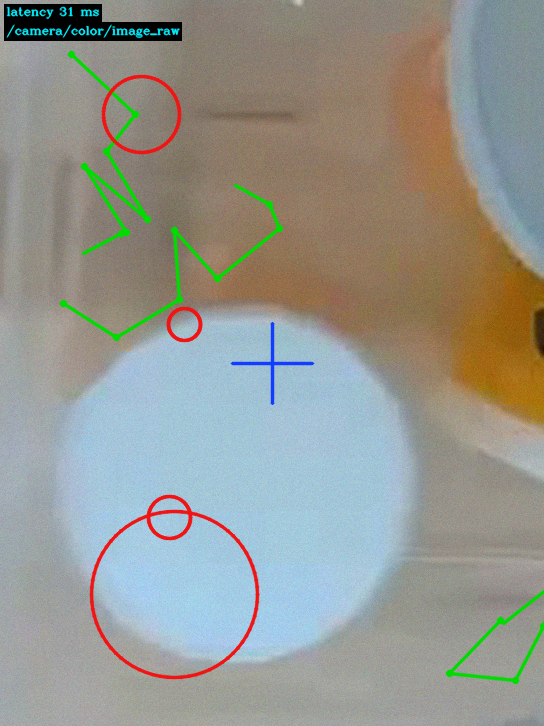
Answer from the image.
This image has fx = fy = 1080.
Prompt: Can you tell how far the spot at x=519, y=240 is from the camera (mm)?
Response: Roughly 93 millimetres.

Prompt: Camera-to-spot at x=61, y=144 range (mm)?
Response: That's 201 millimetres.

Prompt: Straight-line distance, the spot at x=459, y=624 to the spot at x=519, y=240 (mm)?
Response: Looks like 148 millimetres.

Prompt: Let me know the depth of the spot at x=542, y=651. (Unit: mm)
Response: It's roughly 228 millimetres from the lens.

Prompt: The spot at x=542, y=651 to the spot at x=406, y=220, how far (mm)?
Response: ~93 millimetres

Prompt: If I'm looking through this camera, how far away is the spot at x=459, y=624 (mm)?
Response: The camera is 225 millimetres from the spot at x=459, y=624.

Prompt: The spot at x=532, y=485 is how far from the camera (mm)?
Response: Approximately 220 millimetres.

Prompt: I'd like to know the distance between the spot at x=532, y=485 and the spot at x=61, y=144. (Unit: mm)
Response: Close to 114 millimetres.

